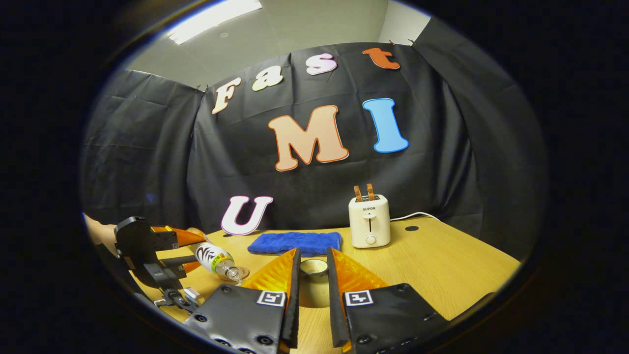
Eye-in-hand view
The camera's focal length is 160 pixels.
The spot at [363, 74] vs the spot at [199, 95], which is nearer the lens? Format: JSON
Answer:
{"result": "spot at [363, 74]"}
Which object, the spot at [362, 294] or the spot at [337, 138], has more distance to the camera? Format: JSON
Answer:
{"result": "spot at [337, 138]"}
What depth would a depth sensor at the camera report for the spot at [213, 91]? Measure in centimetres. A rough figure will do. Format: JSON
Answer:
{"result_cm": 103}
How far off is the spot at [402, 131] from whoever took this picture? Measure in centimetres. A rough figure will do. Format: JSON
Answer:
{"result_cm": 65}
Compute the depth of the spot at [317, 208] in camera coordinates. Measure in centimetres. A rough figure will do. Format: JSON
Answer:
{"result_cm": 80}
